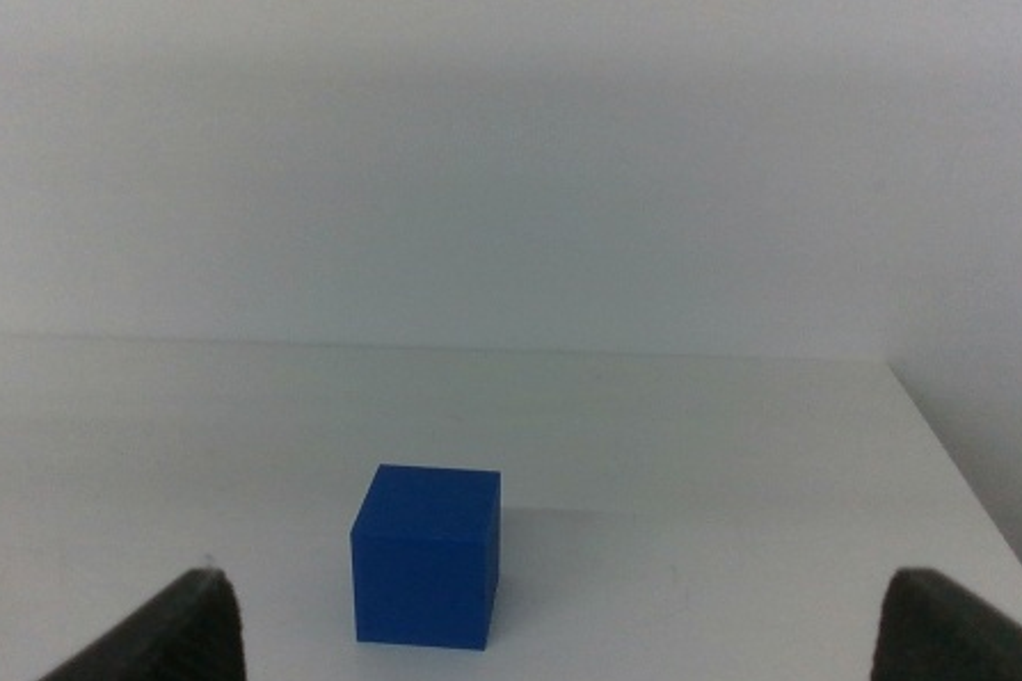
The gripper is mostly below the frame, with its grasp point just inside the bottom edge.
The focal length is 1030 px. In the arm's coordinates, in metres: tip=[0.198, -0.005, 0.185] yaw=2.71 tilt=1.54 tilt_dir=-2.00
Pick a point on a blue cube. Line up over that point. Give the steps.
Blue cube: pixel (426, 558)
Where the gripper would land: below the image
Offset right in the image: about -0.035 m
Offset up in the image: about 0.226 m
Image right, in the arm's axes = (cos(yaw), sin(yaw)) = (cos(2.71), sin(2.71)) = (-0.908, 0.418)
Image up, in the arm's axes = (-sin(yaw), cos(yaw)) = (-0.418, -0.908)
Move = offset right * image right + offset up * image up = -0.035 * (-0.908, 0.418) + 0.226 * (-0.418, -0.908) = (-0.063, -0.220) m
Target = tip + move = (0.198, -0.005) + (-0.063, -0.220) = (0.135, -0.225) m
Distance to move = sqrt((-0.063)^2 + (-0.220)^2) = 0.229 m
Lined up before moving (within 0.02 m)? 0.229 >= 0.02, so no
